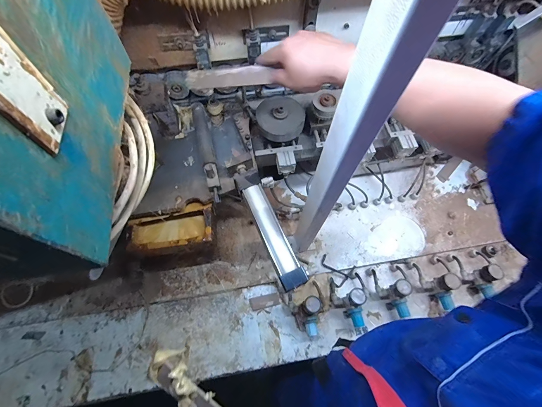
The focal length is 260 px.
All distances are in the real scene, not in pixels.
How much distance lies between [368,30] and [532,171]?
0.714 feet

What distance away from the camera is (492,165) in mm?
285

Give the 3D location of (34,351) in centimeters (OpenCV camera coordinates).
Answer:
(-62.0, 38.8, 67.3)

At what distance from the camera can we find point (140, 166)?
32.4 cm

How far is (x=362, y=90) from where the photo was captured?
22.0 cm

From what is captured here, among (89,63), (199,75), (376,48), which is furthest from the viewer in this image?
(199,75)

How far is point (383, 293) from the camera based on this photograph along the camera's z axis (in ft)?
2.26

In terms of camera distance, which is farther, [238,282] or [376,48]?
[238,282]

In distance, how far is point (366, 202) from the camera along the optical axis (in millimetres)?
795

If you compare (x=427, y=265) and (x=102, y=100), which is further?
(x=427, y=265)

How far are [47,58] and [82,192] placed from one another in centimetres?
10.1

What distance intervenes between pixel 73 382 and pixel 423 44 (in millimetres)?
932

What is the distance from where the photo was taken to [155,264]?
725 millimetres

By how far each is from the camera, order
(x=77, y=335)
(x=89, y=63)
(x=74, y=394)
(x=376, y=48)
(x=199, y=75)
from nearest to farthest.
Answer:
1. (x=376, y=48)
2. (x=89, y=63)
3. (x=199, y=75)
4. (x=74, y=394)
5. (x=77, y=335)

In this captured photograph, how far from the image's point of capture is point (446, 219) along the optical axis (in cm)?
79.7

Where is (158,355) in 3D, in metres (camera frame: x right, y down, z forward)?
(-0.152, 0.205, 0.345)

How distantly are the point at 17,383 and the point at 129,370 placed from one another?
11.03 inches

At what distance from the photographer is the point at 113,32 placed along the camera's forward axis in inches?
12.15

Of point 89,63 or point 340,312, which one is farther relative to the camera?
point 340,312

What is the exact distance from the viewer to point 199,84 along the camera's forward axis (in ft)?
1.75

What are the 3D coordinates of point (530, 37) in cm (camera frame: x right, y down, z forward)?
(47.1, -30.1, 46.6)

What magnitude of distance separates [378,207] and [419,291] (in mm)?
266

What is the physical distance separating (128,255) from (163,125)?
0.33 metres
